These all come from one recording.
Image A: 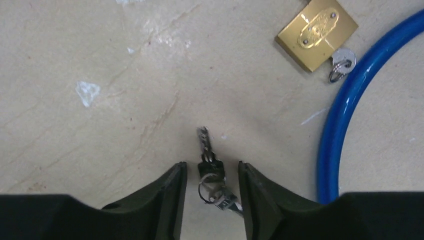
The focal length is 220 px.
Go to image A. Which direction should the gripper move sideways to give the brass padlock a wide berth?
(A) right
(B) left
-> B
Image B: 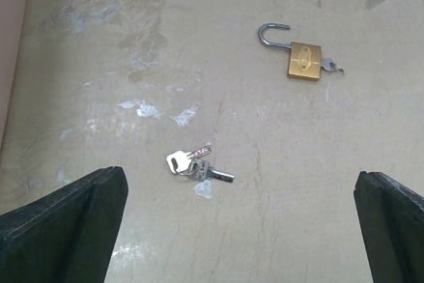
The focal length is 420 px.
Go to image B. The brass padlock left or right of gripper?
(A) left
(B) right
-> B
